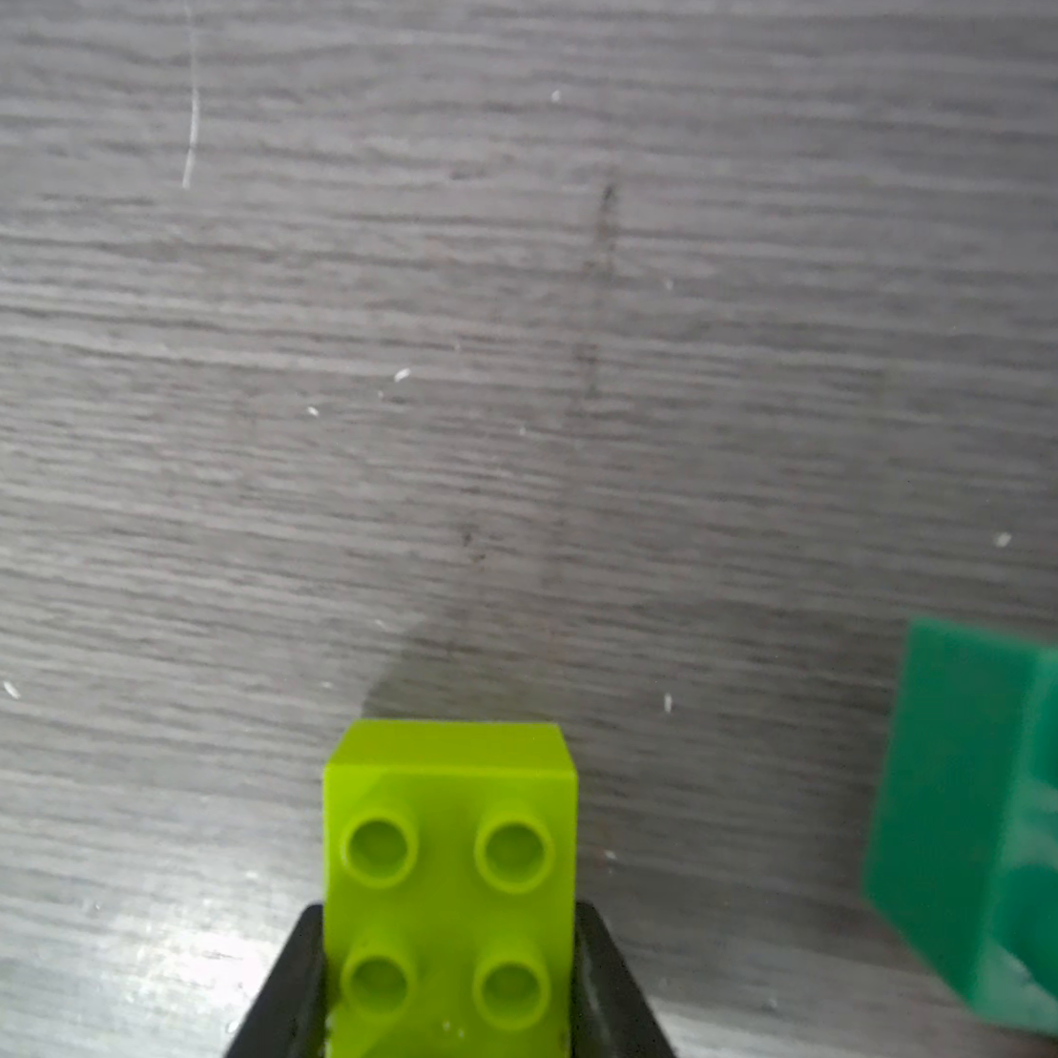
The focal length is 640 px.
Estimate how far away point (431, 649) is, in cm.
9.8
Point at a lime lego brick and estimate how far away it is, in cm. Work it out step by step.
Pixel: (451, 799)
Opposite edges: (325, 928), (572, 928)
Span in pixels = 572 - 325 = 247 px
Actual span ≈ 2.9 cm
Distance = focal length × actual span / span in pixels = 640 × 2.9 / 247 = 7.5 cm
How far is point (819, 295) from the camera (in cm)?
8.9
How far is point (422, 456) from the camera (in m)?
0.10
